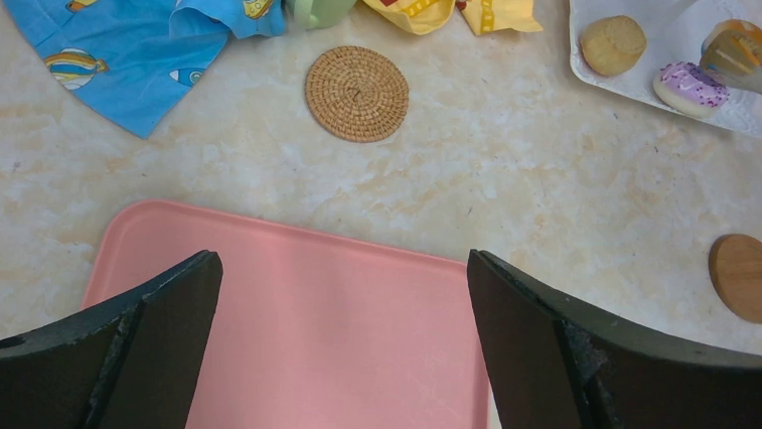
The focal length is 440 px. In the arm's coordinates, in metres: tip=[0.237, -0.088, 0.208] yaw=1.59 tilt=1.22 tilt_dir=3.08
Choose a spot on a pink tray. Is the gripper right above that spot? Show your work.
Pink tray: at (311, 326)
Going straight down, the gripper lands at: (288, 314)
Gap right in the picture ≈ 0.018 m
Gap up in the picture ≈ -0.008 m
Picture right, in the arm's axes = (cos(yaw), sin(yaw)) = (cos(1.59), sin(1.59)) = (-0.019, 1.000)
Picture up, in the arm's axes = (-sin(yaw), cos(yaw)) = (-1.000, -0.019)
Move = gap right × picture right + gap up × picture up = 0.018 × (-0.019, 1.000) + (-0.008) × (-1.000, -0.019) = (0.008, 0.018) m
Target = tip + move = (0.237, -0.088) + (0.008, 0.018) = (0.245, -0.070) m
Distance to move = √(0.008² + 0.018²) = 0.01970 m
Lined up (within 0.02 m)? 0.01970 < 0.02, so yes
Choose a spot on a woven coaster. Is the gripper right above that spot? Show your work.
Woven coaster: at (356, 93)
Going straight down, the gripper lands at: (288, 314)
Gap right in the picture ≈ 0.054 m
Gap up in the picture ≈ 0.198 m
Picture right, in the arm's axes = (cos(yaw), sin(yaw)) = (cos(1.59), sin(1.59)) = (-0.019, 1.000)
Picture up, in the arm's axes = (-sin(yaw), cos(yaw)) = (-1.000, -0.019)
Move = gap right × picture right + gap up × picture up = 0.054 × (-0.019, 1.000) + 0.198 × (-1.000, -0.019) = (-0.199, 0.050) m
Target = tip + move = (0.237, -0.088) + (-0.199, 0.050) = (0.038, -0.038) m
Distance to move = √((-0.199)² + 0.050²) = 0.205 m
Lined up (within 0.02 m)? 0.205 ≥ 0.02, so no
